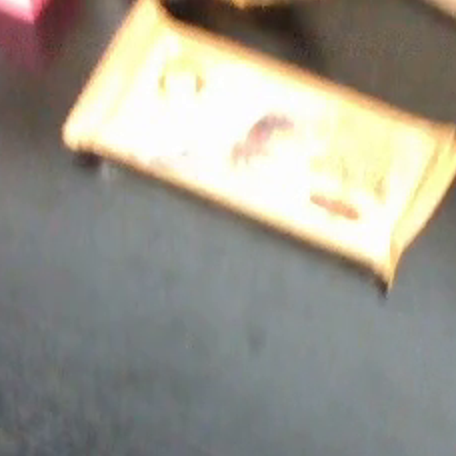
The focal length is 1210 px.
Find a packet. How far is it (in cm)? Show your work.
Location: (305, 157)
Edges: (99, 67), (430, 213)
Size in pixels = √((430 − 99)² + (213 − 67)²) = 362 px
Actual size ≈ 14.0 cm
Depth = focal length × actual size ÷ size in pixels = 1210 × 14.0 ÷ 362 = 46.8 cm
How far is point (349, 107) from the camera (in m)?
0.465
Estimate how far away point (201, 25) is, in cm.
49.1
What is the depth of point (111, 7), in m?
0.491
